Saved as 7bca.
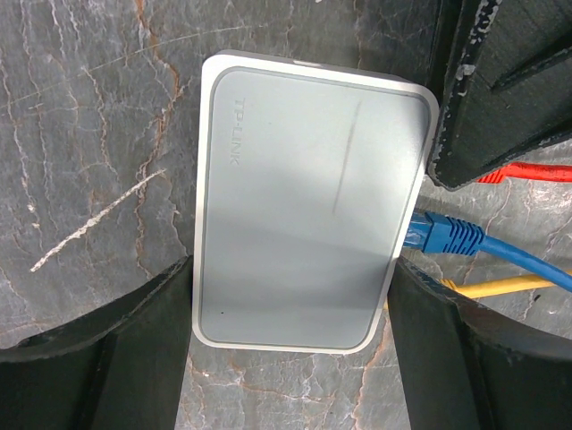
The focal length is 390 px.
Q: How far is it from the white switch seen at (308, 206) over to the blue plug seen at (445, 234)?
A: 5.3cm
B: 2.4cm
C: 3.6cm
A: A
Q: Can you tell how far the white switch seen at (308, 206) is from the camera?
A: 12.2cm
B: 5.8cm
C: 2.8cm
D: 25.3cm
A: A
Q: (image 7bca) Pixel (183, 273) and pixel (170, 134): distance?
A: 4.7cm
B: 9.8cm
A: A
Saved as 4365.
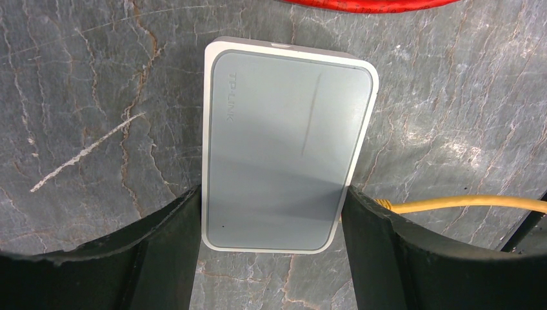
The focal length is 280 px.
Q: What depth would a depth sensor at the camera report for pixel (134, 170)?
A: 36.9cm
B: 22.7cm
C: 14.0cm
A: C
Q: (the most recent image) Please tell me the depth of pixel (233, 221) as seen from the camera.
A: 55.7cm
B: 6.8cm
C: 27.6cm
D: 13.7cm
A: D
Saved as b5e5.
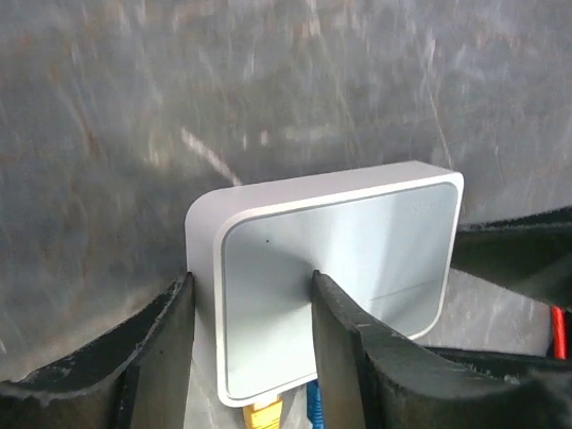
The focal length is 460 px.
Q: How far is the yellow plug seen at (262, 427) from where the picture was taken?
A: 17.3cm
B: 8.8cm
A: A
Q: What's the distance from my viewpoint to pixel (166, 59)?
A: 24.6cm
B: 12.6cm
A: B
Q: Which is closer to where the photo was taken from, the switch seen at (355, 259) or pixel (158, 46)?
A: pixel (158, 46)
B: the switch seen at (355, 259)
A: A
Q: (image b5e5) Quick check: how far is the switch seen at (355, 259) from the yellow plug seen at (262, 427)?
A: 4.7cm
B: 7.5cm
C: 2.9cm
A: B
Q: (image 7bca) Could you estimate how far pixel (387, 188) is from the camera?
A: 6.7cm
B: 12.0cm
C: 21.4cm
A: B
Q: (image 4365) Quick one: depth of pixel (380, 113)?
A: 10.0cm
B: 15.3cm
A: B
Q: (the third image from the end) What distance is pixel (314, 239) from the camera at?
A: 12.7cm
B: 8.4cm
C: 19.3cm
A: A
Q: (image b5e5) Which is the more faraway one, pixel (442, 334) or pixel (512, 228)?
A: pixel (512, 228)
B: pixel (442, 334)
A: B
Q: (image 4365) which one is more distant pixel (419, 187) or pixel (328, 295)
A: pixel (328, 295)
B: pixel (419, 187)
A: A
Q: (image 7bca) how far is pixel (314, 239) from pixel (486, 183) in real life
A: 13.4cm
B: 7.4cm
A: B
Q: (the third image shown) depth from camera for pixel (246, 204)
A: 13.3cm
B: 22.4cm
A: A
